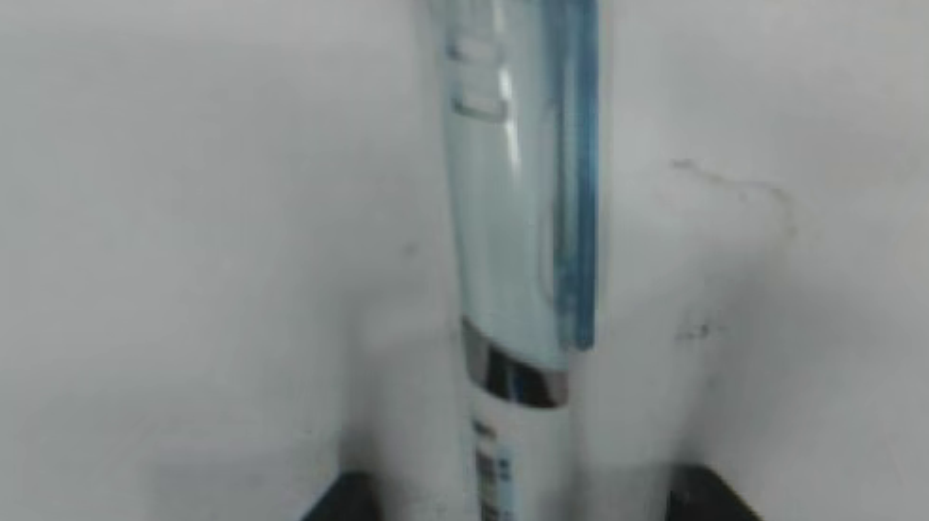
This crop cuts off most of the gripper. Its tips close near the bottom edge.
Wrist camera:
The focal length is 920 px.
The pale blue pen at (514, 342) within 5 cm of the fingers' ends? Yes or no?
yes

